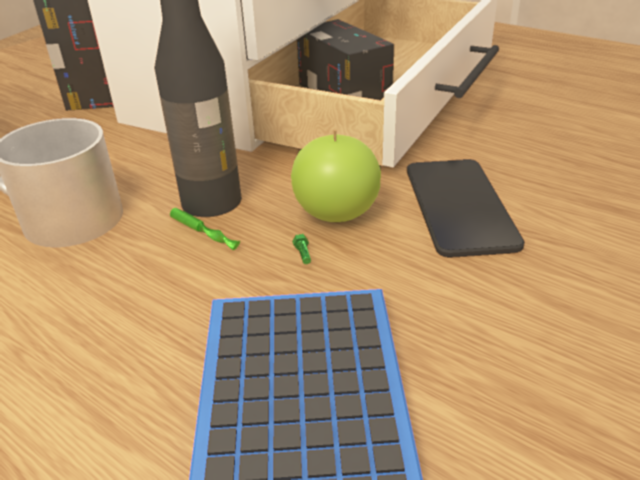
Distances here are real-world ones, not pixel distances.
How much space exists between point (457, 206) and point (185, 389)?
11.76 inches

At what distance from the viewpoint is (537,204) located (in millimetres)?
582

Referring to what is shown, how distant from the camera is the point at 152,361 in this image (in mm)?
434

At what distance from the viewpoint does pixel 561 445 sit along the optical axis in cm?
36.7

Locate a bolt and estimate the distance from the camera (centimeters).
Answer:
(302, 247), 52.3 centimeters

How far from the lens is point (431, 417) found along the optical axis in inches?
15.24

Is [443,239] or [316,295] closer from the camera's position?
[316,295]

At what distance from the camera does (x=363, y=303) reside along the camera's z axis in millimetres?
451

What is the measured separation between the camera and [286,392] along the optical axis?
38.6 cm

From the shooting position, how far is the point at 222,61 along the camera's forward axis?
20.60 inches

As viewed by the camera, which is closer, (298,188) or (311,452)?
(311,452)

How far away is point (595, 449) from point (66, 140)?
0.513 meters

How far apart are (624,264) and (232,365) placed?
33.0 cm

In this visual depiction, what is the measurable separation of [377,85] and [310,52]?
3.93 inches

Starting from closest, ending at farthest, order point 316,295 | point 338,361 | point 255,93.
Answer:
point 338,361, point 316,295, point 255,93

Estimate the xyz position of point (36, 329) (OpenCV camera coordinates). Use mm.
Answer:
(-215, 68, 465)

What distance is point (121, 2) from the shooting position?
0.660 m

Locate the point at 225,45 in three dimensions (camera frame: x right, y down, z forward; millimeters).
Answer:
(-97, -199, 628)
